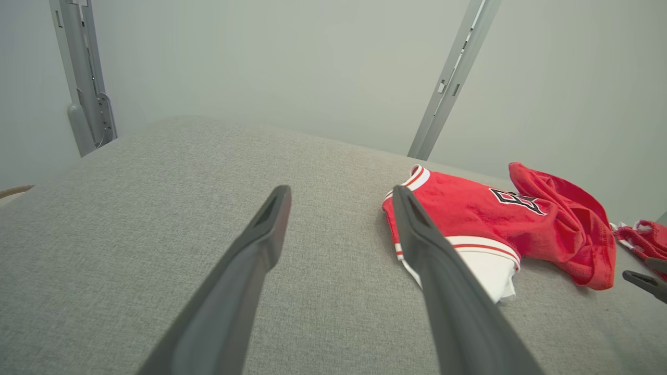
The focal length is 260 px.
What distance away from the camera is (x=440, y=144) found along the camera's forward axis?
831 millimetres

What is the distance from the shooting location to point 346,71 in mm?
719

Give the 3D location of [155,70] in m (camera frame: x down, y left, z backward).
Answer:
(-0.313, 0.509, -0.717)

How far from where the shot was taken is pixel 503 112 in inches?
30.46

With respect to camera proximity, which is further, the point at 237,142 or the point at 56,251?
the point at 237,142

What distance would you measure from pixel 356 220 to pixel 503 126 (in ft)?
2.452

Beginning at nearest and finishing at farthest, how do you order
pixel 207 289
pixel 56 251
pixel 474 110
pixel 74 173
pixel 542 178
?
pixel 207 289 → pixel 56 251 → pixel 74 173 → pixel 542 178 → pixel 474 110

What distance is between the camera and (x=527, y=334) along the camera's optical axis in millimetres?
226

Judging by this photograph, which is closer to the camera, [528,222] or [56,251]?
[56,251]

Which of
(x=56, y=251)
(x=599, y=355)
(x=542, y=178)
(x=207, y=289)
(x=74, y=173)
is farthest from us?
(x=542, y=178)

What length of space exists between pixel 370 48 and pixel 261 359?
2.372ft

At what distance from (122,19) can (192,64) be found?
0.658 feet

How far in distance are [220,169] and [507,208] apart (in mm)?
349

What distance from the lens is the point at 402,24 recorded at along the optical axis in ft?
2.168

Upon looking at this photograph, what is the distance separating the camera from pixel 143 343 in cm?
16.3

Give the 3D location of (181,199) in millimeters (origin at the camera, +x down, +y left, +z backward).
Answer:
(22, 162, -271)

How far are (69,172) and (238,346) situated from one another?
36.5cm

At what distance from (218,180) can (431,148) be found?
2.337 ft

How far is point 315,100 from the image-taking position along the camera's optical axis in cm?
76.3

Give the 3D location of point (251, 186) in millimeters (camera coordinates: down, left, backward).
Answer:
(9, 98, -311)

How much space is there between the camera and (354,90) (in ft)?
2.446

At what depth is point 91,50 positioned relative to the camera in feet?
2.182

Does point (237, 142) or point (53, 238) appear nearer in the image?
point (53, 238)
